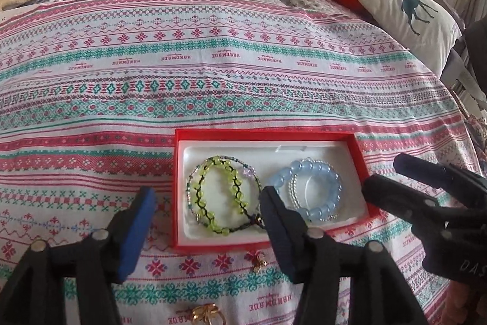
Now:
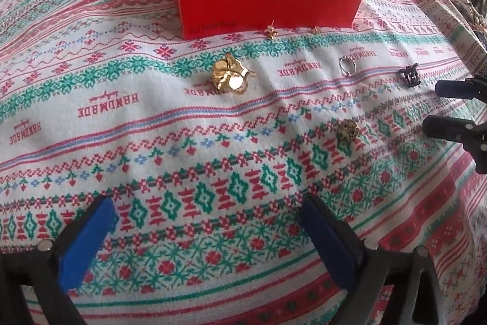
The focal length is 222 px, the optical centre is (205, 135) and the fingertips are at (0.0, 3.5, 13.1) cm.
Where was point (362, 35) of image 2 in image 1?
[353, 242]
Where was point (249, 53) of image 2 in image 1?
[230, 290]
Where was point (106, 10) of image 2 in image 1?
[101, 175]
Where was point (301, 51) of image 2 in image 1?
[280, 283]
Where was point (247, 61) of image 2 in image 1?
[225, 297]
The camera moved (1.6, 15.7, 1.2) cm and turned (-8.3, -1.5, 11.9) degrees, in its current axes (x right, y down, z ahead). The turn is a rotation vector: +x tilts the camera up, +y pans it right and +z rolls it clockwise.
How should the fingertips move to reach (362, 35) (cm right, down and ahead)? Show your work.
Match in image 1: (353, 242)
Lens distortion: too large to triangulate
Depth by eye ≈ 17.1 cm
Right of the camera ≈ 16.3 cm
Down from the camera ≈ -10.5 cm
Offset = (right, down, depth) - fingertips = (16.3, -10.5, 17.1) - (0.0, 3.5, 13.1) = (16.3, -14.0, 4.0) cm
Would closing now pinch that exact spot? no
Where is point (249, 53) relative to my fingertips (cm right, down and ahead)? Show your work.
Match in image 1: (230, 290)
Lens distortion: too large to triangulate
Depth by eye ≈ 15.4 cm
Right of the camera ≈ 3.2 cm
Down from the camera ≈ -6.1 cm
Offset = (right, down, depth) - fingertips = (3.2, -6.1, 15.4) - (0.0, 3.5, 13.1) = (3.2, -9.6, 2.3) cm
Would closing now pinch that exact spot? no
